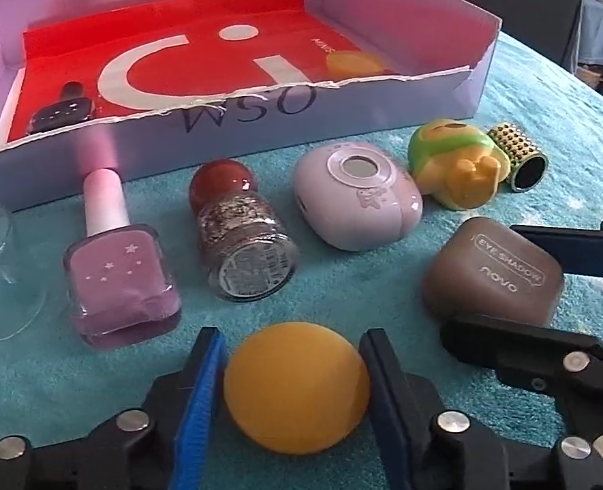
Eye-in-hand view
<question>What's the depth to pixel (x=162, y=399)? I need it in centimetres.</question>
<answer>8.6 cm</answer>
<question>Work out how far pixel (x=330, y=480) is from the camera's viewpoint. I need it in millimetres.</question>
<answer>100 mm</answer>
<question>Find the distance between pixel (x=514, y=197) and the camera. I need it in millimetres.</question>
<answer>191 mm</answer>
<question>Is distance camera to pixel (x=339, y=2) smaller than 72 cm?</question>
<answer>yes</answer>
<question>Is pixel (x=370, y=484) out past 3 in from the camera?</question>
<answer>yes</answer>
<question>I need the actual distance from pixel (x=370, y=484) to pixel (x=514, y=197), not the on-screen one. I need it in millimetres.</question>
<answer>154 mm</answer>
